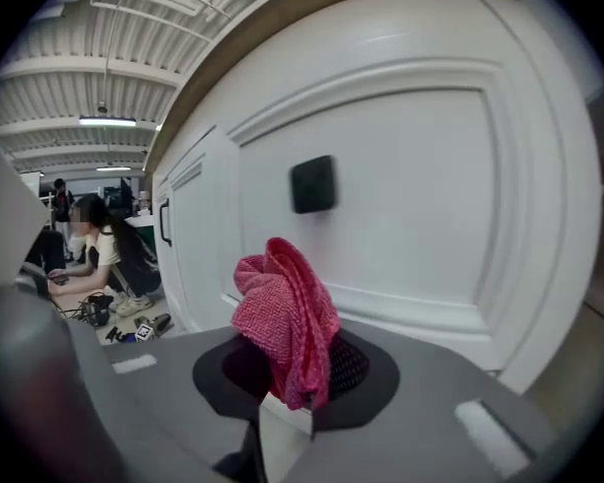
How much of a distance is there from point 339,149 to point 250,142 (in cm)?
9.2

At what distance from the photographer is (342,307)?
99 mm

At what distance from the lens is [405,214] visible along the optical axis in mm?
74

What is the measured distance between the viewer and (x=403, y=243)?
7.6 centimetres

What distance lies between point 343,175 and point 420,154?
0.150 feet

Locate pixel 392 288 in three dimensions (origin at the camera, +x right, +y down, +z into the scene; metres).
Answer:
(0.054, 0.029, 0.082)

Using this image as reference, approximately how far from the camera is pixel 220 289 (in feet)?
0.648

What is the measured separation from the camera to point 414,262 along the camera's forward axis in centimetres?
7.4

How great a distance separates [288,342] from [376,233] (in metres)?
0.076

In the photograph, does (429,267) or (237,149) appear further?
(237,149)

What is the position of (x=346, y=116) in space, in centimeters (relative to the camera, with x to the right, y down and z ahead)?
(2.8, -8.0, 8.0)

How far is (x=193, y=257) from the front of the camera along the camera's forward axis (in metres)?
0.248

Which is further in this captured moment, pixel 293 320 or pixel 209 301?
pixel 209 301

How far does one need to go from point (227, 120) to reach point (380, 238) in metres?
0.202

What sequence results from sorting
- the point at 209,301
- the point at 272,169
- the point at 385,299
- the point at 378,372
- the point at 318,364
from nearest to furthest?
the point at 378,372
the point at 318,364
the point at 385,299
the point at 272,169
the point at 209,301

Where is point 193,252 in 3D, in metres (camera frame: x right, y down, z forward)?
(-0.196, 0.019, 0.245)

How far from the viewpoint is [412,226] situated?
0.072 metres

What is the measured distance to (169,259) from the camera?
379 millimetres

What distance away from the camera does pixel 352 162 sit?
0.278ft

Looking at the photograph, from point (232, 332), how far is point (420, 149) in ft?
0.454

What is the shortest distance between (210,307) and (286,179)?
0.831 ft

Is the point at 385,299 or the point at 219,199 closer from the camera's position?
the point at 385,299

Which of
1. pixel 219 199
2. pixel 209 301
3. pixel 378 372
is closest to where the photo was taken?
pixel 378 372
